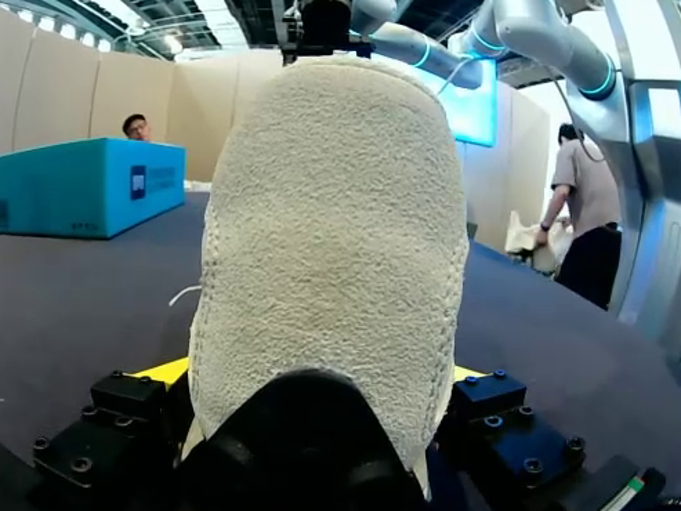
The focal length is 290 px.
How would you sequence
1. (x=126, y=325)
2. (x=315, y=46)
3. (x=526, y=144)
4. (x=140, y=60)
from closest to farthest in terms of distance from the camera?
(x=126, y=325) → (x=315, y=46) → (x=140, y=60) → (x=526, y=144)

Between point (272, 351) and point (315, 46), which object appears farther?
point (315, 46)

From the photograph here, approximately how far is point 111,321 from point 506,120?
2.817m

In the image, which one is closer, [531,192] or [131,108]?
[131,108]

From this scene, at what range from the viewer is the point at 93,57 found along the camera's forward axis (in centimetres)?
123.4

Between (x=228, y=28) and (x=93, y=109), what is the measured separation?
3235 millimetres

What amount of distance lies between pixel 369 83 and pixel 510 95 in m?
2.890

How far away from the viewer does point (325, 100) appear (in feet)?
0.210

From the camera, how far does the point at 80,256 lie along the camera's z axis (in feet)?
0.780

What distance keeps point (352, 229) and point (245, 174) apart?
0.029 m

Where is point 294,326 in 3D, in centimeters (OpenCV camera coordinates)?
(-1.0, 1.5, 6.1)

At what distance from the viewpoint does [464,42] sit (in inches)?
22.20

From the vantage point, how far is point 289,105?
0.211ft

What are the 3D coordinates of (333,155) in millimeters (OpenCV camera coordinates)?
(-1, -23, 63)

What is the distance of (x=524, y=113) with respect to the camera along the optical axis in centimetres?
214.2

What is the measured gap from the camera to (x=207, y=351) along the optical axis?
63 millimetres

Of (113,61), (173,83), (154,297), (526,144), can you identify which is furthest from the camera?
(526,144)

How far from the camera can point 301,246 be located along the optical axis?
6.2cm

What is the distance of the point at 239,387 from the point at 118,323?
0.506 feet

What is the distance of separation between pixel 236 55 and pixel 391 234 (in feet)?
8.963

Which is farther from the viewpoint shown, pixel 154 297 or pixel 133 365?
pixel 154 297

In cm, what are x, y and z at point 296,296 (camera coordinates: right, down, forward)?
(-0.9, 0.9, 6.1)

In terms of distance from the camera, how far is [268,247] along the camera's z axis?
6.3 cm
